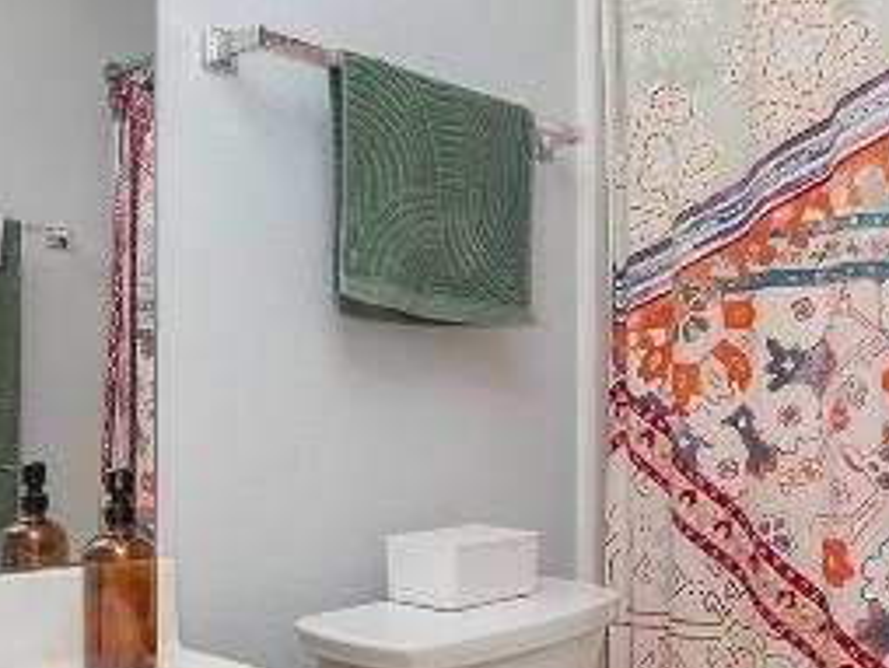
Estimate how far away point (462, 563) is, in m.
1.470
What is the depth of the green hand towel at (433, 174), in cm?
152.6
